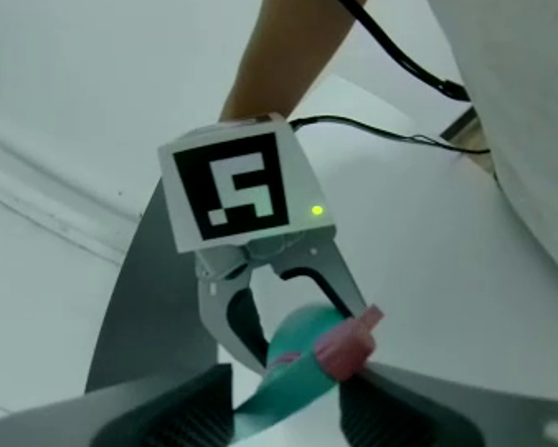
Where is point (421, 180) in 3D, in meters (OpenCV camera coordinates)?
(0.225, -0.070, 0.362)

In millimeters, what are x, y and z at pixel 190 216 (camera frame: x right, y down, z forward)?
(-48, -4, 132)

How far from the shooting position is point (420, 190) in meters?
0.357

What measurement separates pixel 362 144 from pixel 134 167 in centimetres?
77.9

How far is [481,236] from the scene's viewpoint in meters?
0.262

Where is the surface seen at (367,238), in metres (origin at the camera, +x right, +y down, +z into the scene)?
(0.143, 0.023, 0.389)

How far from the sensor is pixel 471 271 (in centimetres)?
25.3

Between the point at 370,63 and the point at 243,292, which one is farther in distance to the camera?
the point at 370,63

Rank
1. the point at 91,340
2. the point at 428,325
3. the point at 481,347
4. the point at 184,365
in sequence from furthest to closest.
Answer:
the point at 91,340
the point at 184,365
the point at 428,325
the point at 481,347

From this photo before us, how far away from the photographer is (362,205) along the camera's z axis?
425mm

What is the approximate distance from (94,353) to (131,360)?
0.209 ft

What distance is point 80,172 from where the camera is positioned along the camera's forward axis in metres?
0.779

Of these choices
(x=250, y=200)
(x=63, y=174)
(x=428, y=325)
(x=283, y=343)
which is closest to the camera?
(x=250, y=200)

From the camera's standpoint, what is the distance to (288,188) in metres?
0.133

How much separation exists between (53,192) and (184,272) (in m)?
0.647

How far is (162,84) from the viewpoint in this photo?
0.717 metres

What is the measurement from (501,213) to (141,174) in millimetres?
1004

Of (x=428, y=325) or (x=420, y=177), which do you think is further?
(x=420, y=177)

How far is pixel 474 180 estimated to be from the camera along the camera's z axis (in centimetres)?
29.8

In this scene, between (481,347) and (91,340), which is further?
(91,340)

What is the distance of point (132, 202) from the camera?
86.8cm

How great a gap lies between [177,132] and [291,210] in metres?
0.822

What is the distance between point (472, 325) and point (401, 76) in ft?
3.190
